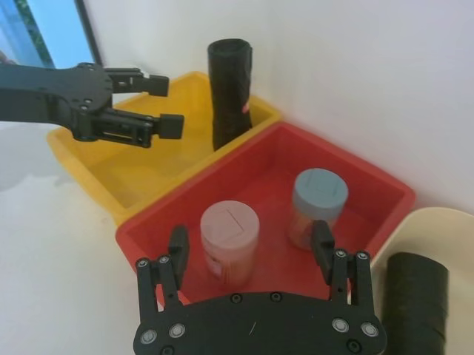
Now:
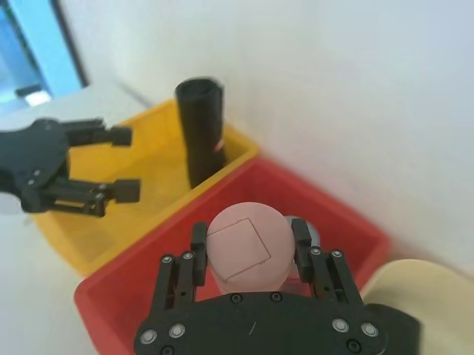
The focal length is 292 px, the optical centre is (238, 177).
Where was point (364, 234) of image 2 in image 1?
[388, 189]
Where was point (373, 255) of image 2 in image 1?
[399, 205]
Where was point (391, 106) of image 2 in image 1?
[420, 56]
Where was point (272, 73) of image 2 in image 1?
[299, 35]
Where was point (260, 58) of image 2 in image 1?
[287, 21]
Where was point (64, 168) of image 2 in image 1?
[112, 107]
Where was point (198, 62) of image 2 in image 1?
[222, 32]
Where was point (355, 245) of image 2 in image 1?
[378, 201]
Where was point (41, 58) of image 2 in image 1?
[54, 48]
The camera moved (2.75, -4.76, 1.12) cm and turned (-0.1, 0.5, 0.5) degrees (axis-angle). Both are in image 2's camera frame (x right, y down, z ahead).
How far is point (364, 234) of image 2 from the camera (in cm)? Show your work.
In image 1: (388, 189)
Lens distortion: small
Corrected for the turn = (388, 189) rotated by (0.1, -0.5, -0.5) degrees = (385, 187)
Disparity in y = 187 - 234 = -47 px
Pixels from centre = 187 - 177 = 10 px
Depth = (focal length * move down - pixels from centre * move ahead) / disparity = (292 * (-4.76) - 10 * 1.12) / (-47) = (-1389.92 - 11.2) / (-47) = -1401.12 / (-47) = 29.8 cm
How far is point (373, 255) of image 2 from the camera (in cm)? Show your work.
In image 1: (399, 205)
Lens distortion: small
Corrected for the turn = (399, 205) rotated by (0.1, -0.5, -0.5) degrees = (396, 203)
Disparity in y = 203 - 255 = -52 px
Pixels from centre = 203 - 177 = 26 px
Depth = (focal length * move down - pixels from centre * move ahead) / disparity = (292 * (-4.76) - 26 * 1.12) / (-52) = (-1389.92 - 29.12) / (-52) = -1419.04 / (-52) = 27.3 cm
